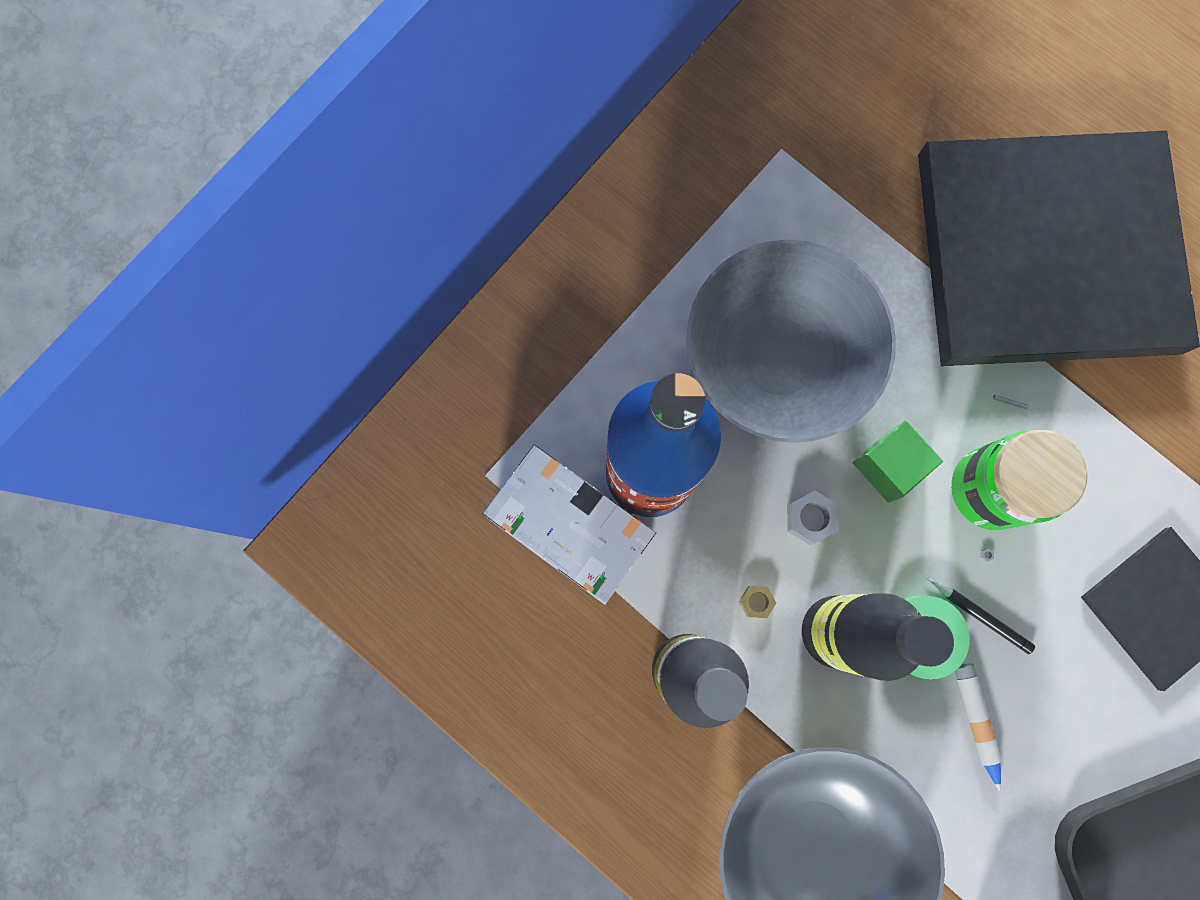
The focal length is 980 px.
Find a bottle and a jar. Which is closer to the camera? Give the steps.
Bottle: pixel (874, 636), depth: about 64.7 cm
Jar: pixel (1019, 480), depth: about 73.6 cm
Comparison: 64.7 < 73.6
Closer: bottle
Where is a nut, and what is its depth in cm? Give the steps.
Location: (826, 510)
Edges: (788, 531), (837, 504)
Apparent size = sqrt((837 - 788)^2 + (531 - 504)^2) = 56 px
True size: about 4.7 cm
Distance = focal length * true size / apparent size = 980 * 4.7 / 56 = 82.2 cm
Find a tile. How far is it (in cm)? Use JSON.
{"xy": [1154, 607], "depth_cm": 81.3}
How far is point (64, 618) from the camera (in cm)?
159.1
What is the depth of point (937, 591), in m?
0.824
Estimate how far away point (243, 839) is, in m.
1.537
